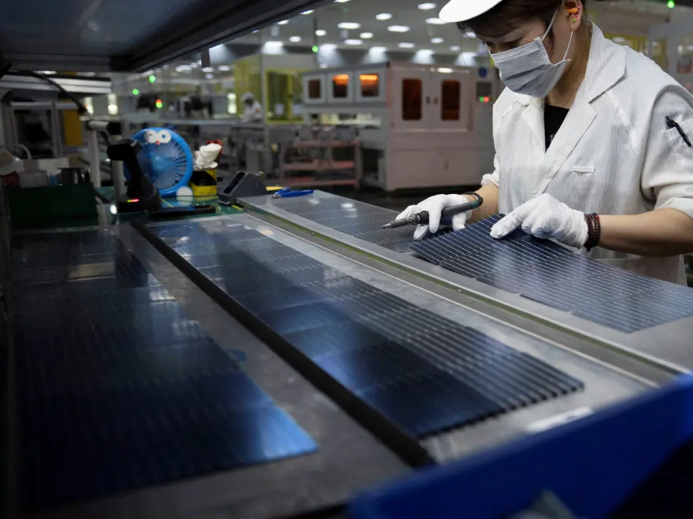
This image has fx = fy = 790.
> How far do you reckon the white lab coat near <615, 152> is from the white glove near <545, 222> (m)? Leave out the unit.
0.23
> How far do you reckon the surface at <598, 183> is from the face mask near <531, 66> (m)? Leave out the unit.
0.24
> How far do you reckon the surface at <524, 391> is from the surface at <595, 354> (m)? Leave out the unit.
0.12
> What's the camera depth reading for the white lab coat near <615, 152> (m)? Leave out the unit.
1.38
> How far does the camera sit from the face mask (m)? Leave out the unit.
1.36
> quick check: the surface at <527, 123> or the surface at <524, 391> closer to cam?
surface at <524, 391>
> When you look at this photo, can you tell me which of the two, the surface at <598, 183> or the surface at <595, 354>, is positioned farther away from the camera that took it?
surface at <598, 183>
